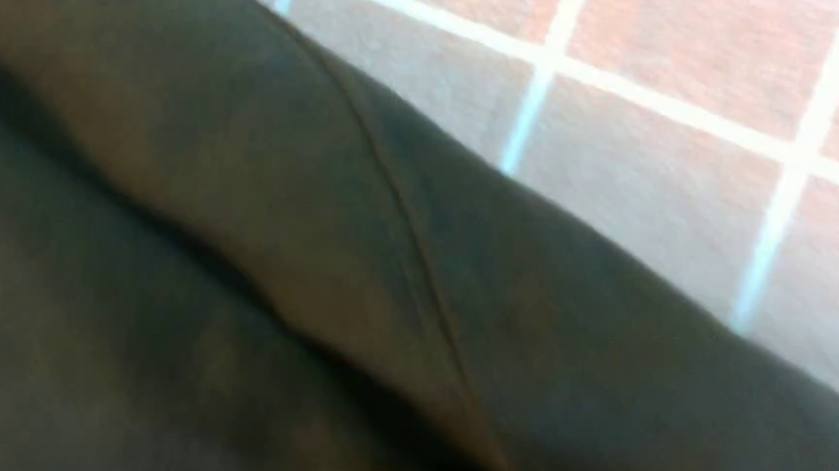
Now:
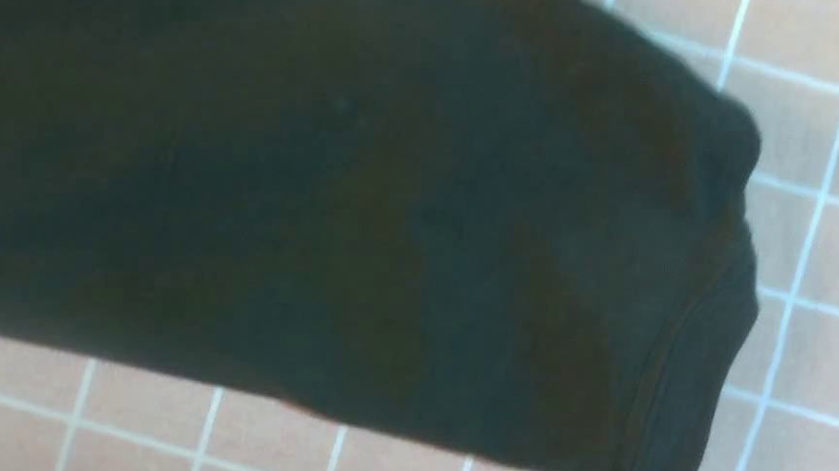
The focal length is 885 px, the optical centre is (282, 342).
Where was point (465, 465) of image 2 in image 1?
out of view
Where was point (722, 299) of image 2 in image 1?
out of view
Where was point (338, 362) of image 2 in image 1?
out of view
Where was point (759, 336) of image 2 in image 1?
out of view
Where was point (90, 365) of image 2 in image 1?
out of view
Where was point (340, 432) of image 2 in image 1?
out of view
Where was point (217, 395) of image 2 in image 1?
out of view
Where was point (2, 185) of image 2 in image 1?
out of view
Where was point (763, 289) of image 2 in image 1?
out of view
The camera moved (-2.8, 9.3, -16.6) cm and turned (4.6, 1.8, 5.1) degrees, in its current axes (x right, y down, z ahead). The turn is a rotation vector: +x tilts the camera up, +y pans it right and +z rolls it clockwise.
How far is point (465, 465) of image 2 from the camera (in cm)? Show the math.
In image 1: out of view, so can't triangulate
Depth ≈ 31.5 cm
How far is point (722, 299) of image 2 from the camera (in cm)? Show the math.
In image 1: out of view, so can't triangulate
Depth ≈ 31.1 cm
